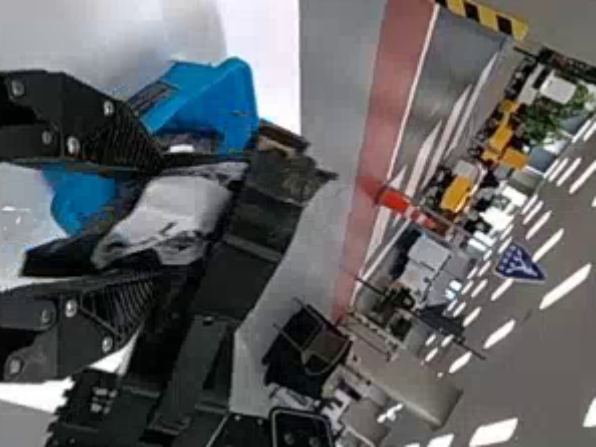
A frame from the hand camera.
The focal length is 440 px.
<question>For this image, determine the depth of point (x=314, y=263). No need to be exact. Spell it out.</question>
<answer>Four hundred forty-four centimetres</answer>
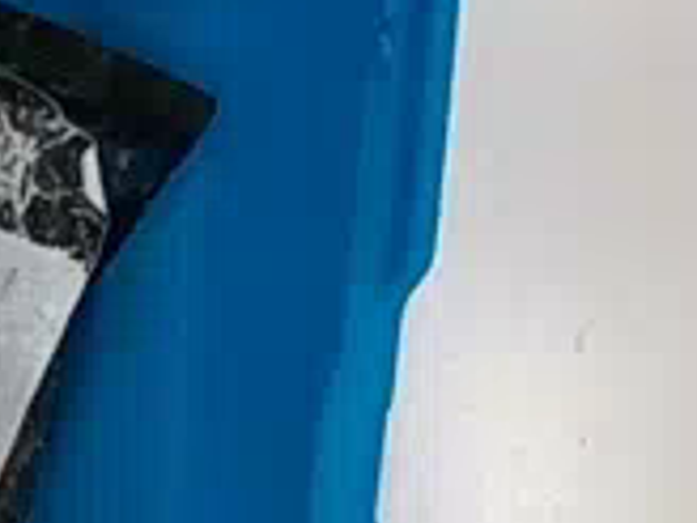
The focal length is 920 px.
<question>For this image, determine the depth of point (x=529, y=36). No need to be exact. Spell it out.</question>
<answer>Twenty-seven centimetres</answer>
